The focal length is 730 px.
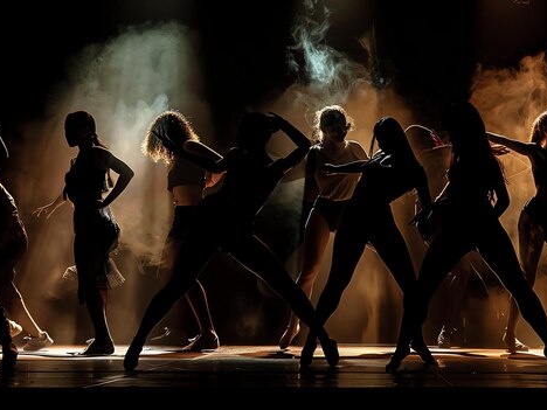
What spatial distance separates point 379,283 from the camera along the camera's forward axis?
30.9 ft

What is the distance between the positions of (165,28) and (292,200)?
292cm

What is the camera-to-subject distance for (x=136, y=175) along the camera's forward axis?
989 cm

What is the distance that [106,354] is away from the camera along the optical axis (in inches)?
242

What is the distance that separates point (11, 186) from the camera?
9.79 m

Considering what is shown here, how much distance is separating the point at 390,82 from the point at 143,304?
4.34m

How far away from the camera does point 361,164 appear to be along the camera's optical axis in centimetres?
531

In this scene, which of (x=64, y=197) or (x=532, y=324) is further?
(x=64, y=197)

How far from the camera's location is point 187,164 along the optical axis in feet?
23.7

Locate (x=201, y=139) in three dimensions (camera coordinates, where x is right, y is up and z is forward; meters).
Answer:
(-0.94, 0.86, 9.58)

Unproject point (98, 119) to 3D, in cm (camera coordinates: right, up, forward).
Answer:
(-240, 117, 1007)

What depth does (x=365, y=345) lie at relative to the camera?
8727 millimetres

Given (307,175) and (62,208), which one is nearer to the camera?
(307,175)

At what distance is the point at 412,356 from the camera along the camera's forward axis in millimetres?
6331

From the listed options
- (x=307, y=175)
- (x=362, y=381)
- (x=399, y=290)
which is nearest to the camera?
(x=362, y=381)

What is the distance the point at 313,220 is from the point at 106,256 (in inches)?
74.3

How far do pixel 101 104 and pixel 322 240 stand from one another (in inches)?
184

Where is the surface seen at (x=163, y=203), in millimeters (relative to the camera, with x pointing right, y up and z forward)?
(-1484, 16, 9827)

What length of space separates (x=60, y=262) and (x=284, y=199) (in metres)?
3.10

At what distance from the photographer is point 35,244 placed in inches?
384

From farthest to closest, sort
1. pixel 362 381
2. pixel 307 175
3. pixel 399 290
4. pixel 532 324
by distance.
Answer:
1. pixel 399 290
2. pixel 307 175
3. pixel 532 324
4. pixel 362 381

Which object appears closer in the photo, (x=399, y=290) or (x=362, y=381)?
(x=362, y=381)

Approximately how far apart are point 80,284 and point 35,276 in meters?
3.91
